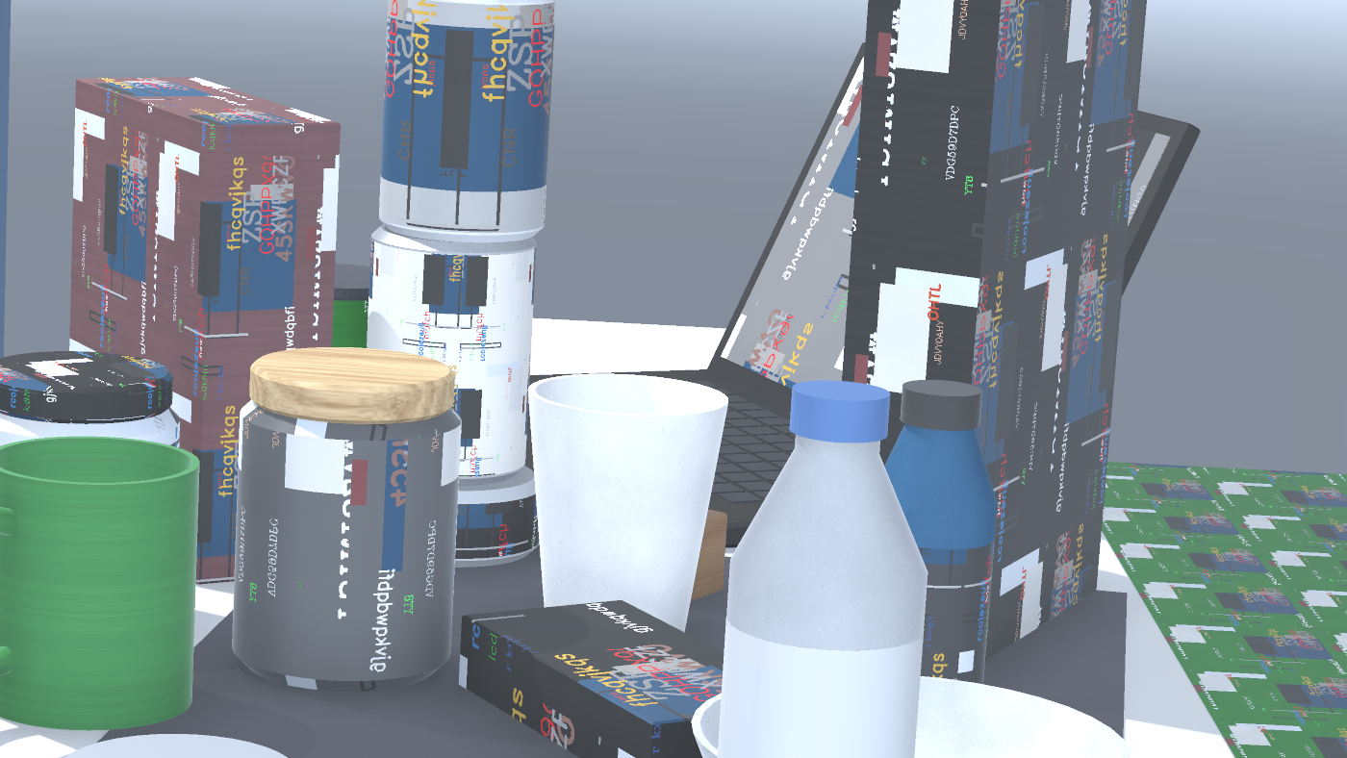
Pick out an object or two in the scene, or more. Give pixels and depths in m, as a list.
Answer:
- box (593,676): 1.269 m
- can (465,332): 1.511 m

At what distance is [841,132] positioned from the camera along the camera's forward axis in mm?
1923

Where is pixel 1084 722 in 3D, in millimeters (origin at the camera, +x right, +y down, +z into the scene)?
(145, 121, 1206)

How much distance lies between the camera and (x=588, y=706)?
49.50 inches

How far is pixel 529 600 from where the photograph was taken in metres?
1.479

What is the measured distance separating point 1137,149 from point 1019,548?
11.97 inches

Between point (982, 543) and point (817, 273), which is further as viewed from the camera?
point (817, 273)

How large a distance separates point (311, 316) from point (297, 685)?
204 mm

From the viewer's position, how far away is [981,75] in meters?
1.341

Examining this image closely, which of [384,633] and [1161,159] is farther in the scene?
[1161,159]

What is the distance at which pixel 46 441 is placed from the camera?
1.313 meters

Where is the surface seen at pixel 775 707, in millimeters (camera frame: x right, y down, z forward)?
(31, 99, 1039)

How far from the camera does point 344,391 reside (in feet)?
4.284

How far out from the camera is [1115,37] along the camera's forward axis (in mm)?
1466

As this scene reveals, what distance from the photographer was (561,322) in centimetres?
212.8

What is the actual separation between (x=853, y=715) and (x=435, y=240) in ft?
1.716

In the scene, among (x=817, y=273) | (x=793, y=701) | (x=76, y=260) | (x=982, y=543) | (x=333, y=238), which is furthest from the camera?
(x=817, y=273)

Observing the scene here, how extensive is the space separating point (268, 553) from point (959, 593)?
0.267 meters
